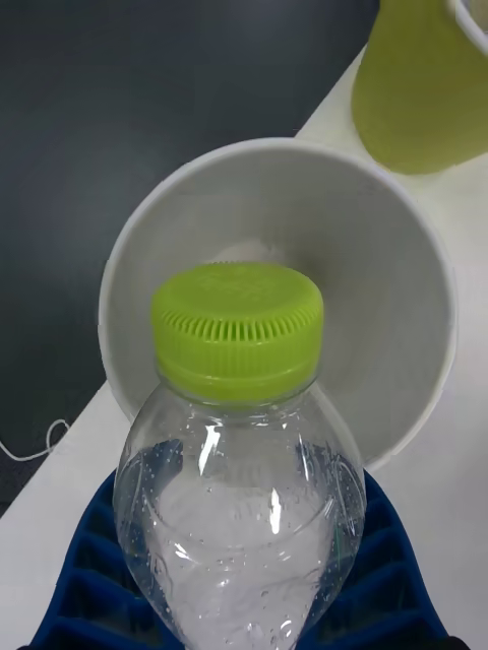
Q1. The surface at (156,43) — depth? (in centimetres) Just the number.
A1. 49.5

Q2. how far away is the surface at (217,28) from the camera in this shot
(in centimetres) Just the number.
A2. 44.9

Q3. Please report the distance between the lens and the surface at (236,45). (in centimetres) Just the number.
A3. 44.7

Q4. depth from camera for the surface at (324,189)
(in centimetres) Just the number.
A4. 27.0

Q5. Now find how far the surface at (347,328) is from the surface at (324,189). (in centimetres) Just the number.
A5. 15.4

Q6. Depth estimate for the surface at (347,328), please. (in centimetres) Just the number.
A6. 38.2

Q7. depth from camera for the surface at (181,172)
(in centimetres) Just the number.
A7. 22.2

